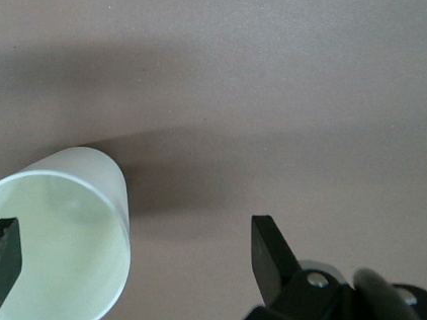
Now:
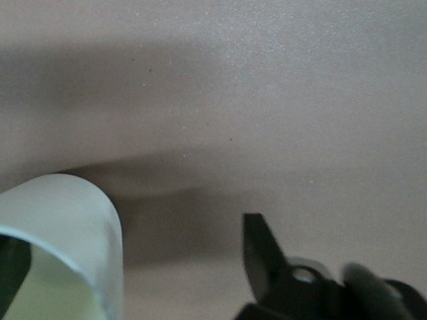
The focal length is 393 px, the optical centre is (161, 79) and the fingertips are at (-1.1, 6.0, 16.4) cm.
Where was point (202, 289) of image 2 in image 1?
[190, 232]
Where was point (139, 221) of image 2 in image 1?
[139, 181]
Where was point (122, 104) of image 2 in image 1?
[124, 95]
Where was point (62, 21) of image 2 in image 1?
[75, 34]
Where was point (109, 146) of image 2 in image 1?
[115, 126]
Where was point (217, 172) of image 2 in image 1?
[196, 144]
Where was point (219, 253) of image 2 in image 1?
[203, 206]
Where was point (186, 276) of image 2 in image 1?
[177, 222]
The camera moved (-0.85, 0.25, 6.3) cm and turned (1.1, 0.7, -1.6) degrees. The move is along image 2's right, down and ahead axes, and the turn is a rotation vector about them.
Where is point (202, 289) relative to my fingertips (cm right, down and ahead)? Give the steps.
In image 1: (190, 232)
Lens distortion: small
With the camera's turn undone = (190, 232) rotated by (-1.1, -0.7, 1.6) degrees = (181, 241)
Parallax in y = 241 − 289 = -48 px
Pixels from centre = 241 − 79 = 162 px
Depth = (focal length × move down − pixels from centre × move ahead) / parallax = (393 × 0.25 − 162 × 6.3) / (-48) = (98.25 − 1020.6) / (-48) = -922.35 / (-48) = 19.2 cm
Right of the camera = (x − centre x) × depth / focal length = (202 − 161) × 19.2 / 393 = 2.0 cm
Down from the camera = (y − centre y) × depth / focal length = (289 − 79) × 19.2 / 393 = 10.3 cm
From the fingertips = (right, down, depth) − fingertips = (2.0, 10.3, 19.2) − (-1.1, 6.0, 16.4) = (3.1, 4.3, 2.8) cm
Is that point where the fingertips would close? no
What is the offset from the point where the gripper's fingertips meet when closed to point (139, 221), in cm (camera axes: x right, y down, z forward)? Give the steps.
In image 1: (139, 181)
Lens distortion: small
With the camera's turn undone = (139, 181) rotated by (-1.1, -0.7, 1.6) degrees = (131, 188)
Parallax in y = 188 − 221 = -33 px
Pixels from centre = 188 − 79 = 109 px
Depth = (focal length × move down − pixels from centre × move ahead) / parallax = (393 × 0.25 − 109 × 6.3) / (-33) = (98.25 − 686.7) / (-33) = -588.45 / (-33) = 17.8 cm
Right of the camera = (x − centre x) × depth / focal length = (139 − 161) × 17.8 / 393 = -1.0 cm
Down from the camera = (y − centre y) × depth / focal length = (221 − 79) × 17.8 / 393 = 6.4 cm
From the fingertips = (right, down, depth) − fingertips = (-1.0, 6.4, 17.8) − (-1.1, 6.0, 16.4) = (0.1, 0.4, 1.4) cm
Is that point where the fingertips would close? maybe
